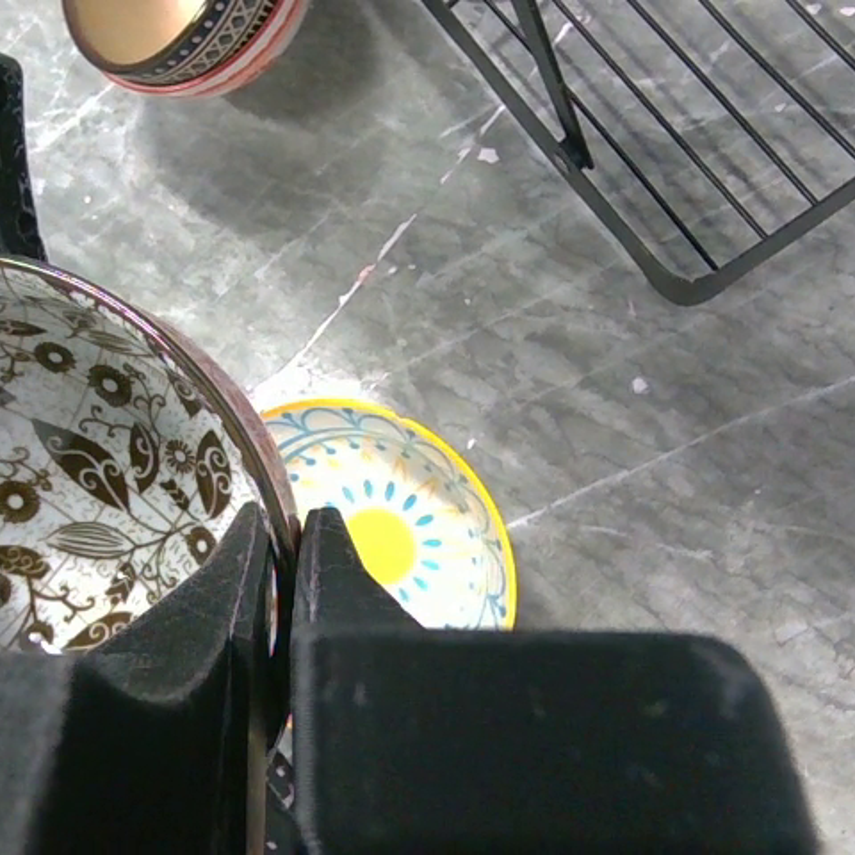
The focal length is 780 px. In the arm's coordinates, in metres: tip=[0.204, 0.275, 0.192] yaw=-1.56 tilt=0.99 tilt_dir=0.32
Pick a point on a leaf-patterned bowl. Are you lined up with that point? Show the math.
Leaf-patterned bowl: at (11, 455)
Where the gripper would land if it went straight down: (480, 495)
Gap right in the picture ≈ -0.065 m
Gap up in the picture ≈ 0.014 m
Picture right, in the arm's axes = (cos(yaw), sin(yaw)) = (cos(-1.56), sin(-1.56)) = (0.011, -1.000)
Picture up, in the arm's axes = (-sin(yaw), cos(yaw)) = (1.000, 0.011)
Move = gap right × picture right + gap up × picture up = -0.065 × (0.011, -1.000) + 0.014 × (1.000, 0.011) = (0.013, 0.065) m
New position = tip + move = (0.204, 0.275) + (0.013, 0.065) = (0.217, 0.340) m
Distance to move = √(0.013² + 0.065²) = 0.066 m
Lined up (within 0.02 m)? 0.066 ≥ 0.02, so no
